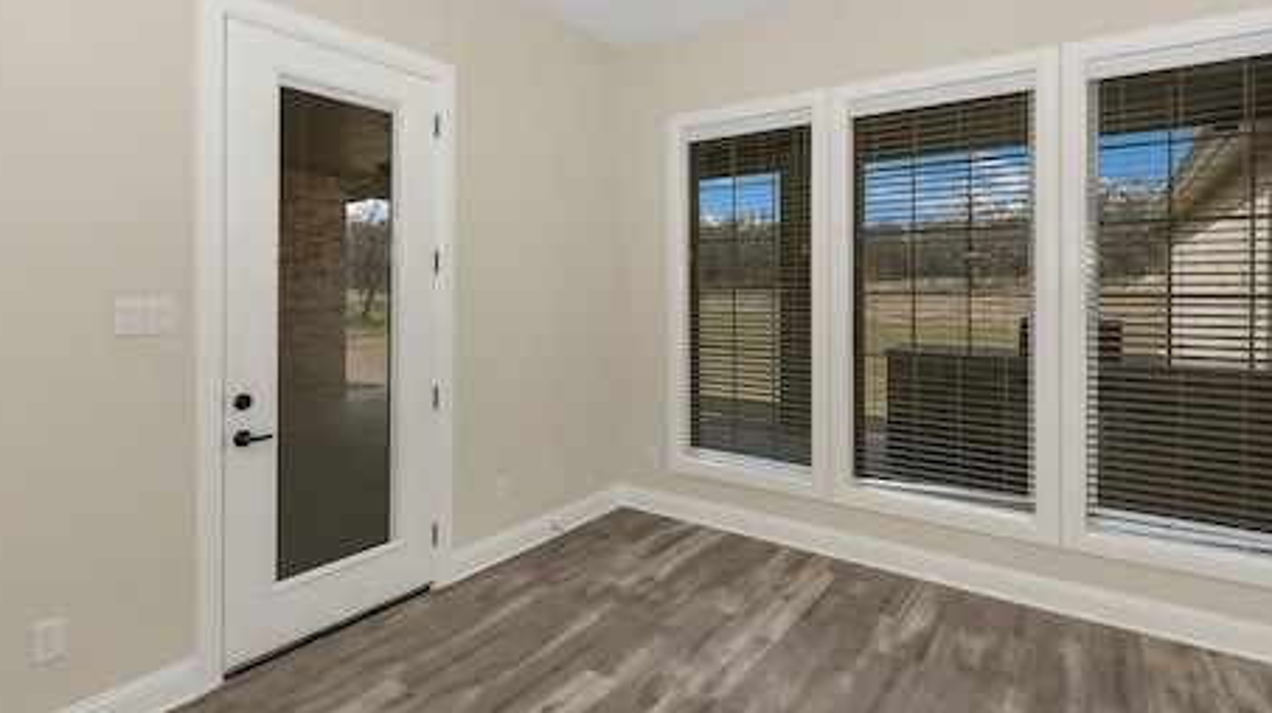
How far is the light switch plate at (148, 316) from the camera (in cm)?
230.3
